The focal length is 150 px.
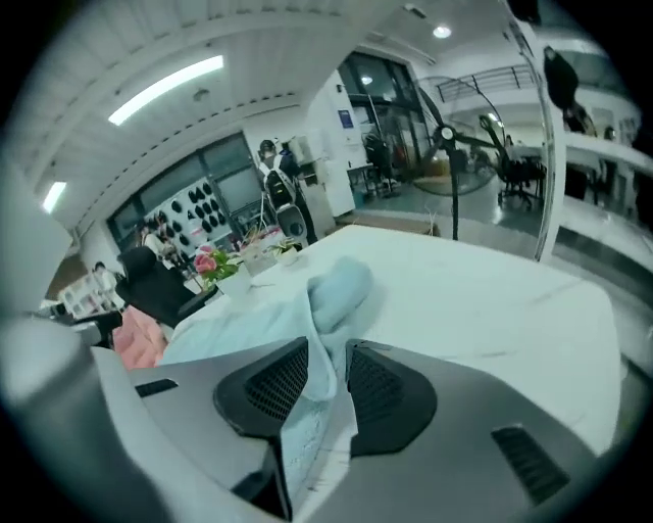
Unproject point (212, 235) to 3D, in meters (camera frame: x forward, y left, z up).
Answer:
(2.675, 2.331, 0.588)

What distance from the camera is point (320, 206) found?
8.825 ft

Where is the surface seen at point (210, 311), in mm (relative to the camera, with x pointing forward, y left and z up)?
(360, 327, -130)

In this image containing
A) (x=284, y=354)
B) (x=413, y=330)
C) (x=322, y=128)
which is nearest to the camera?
(x=284, y=354)

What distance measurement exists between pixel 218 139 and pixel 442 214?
3.893 metres

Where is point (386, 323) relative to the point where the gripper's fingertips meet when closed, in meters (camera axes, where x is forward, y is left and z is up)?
(0.080, -0.083, -0.024)

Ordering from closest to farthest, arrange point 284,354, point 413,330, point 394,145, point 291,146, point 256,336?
point 284,354 < point 413,330 < point 256,336 < point 291,146 < point 394,145

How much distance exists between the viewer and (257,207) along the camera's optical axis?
112.30 inches

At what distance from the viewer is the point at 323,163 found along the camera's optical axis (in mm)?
2313

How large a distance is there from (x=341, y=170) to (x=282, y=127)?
1.431 m

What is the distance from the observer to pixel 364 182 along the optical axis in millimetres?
3262

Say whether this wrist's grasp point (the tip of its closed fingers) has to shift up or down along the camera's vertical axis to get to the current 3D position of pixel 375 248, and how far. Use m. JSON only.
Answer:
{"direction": "up", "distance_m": 0.091}

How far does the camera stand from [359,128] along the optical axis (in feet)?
9.652

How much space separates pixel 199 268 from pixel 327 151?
3.356 meters

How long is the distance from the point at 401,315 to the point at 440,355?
71 mm

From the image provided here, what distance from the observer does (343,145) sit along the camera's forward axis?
2.815m

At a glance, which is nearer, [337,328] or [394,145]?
[337,328]

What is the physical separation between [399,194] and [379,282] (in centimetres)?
330.2

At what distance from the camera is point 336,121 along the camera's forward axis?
8.452ft

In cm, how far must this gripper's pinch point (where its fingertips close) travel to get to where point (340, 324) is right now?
10.7

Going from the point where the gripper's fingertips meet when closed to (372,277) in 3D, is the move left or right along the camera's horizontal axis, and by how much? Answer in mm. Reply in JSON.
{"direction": "right", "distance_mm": 90}

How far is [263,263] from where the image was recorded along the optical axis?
270.2cm

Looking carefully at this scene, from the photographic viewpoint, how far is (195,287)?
2377 mm

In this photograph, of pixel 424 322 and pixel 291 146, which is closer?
pixel 424 322

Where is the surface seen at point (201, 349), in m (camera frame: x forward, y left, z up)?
(0.239, 0.258, -0.175)

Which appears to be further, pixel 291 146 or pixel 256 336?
pixel 291 146

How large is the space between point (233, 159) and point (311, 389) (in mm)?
3637
